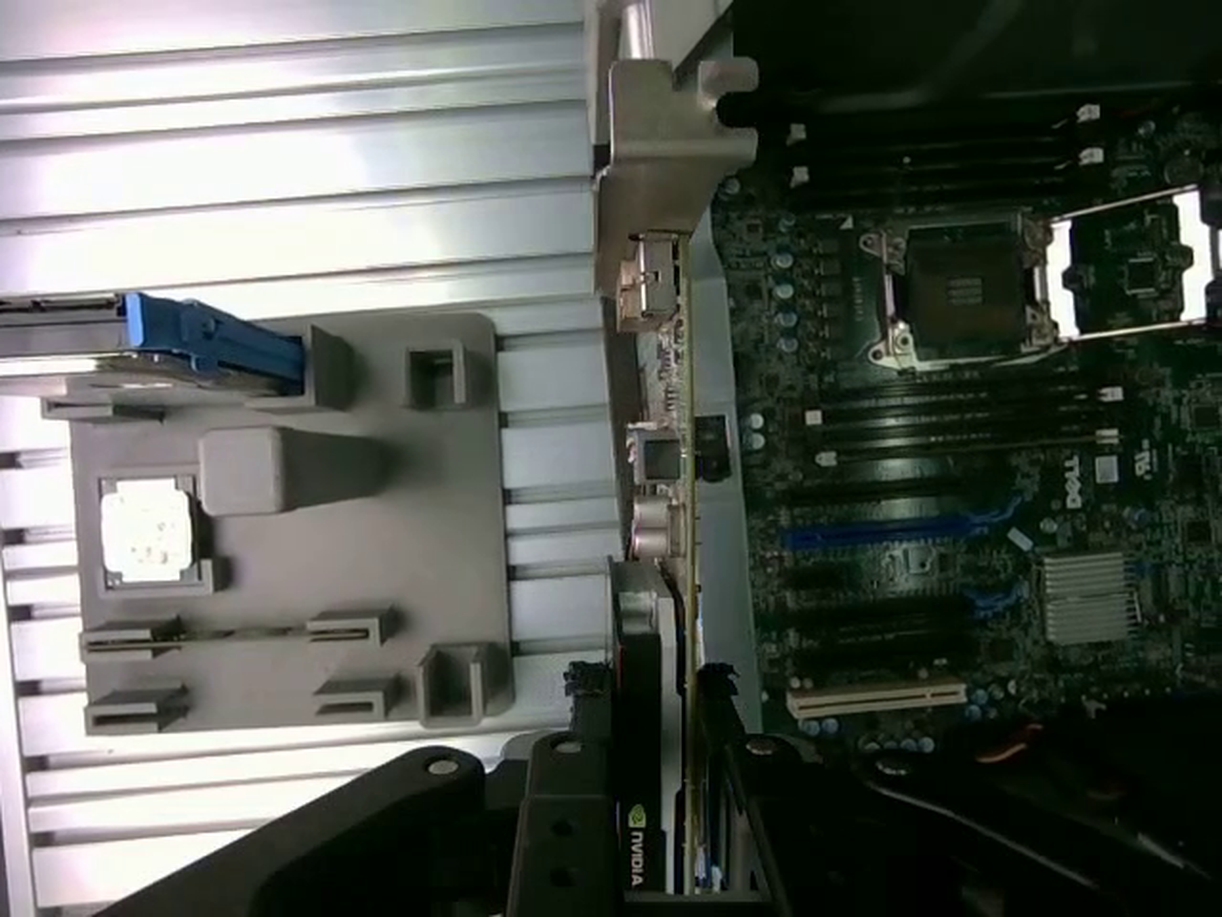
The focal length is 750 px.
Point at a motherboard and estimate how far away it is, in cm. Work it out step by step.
Position in the image: (978, 352)
Edge pixels: (963, 129), (1006, 722)
Apparent size = √((1006 - 963)² + (722 - 129)²) = 595 px
Real size ≈ 29.9 cm
Distance from the camera = focal length × real size / apparent size = 750 × 29.9 / 595 = 37.7 cm
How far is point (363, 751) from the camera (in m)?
0.39
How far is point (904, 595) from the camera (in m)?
0.38
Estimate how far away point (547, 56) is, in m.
0.38
